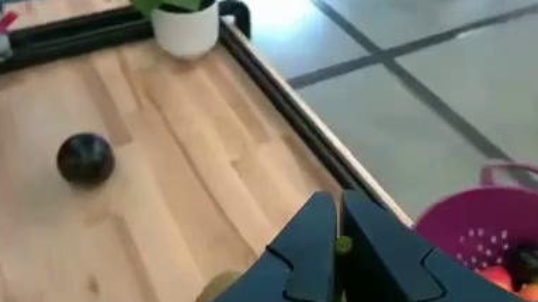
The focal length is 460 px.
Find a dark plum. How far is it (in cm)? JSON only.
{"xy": [86, 158], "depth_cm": 47.8}
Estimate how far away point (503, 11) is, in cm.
263.6
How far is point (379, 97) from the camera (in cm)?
200.0
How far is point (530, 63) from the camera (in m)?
2.290
